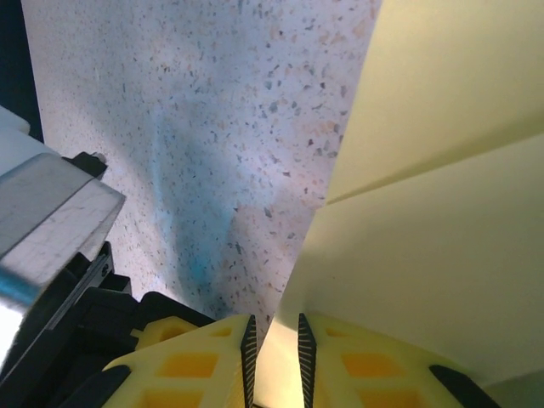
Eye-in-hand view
point 304,42 vs point 238,285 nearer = point 304,42
3D dist point 294,113 to point 331,263 (cm) = 4
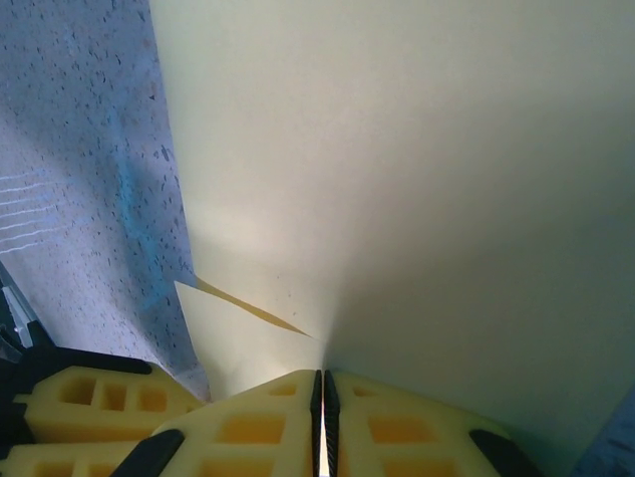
point 500,331 vs point 141,247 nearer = point 500,331
3D dist point 106,219 to point 236,71 (cm) = 12
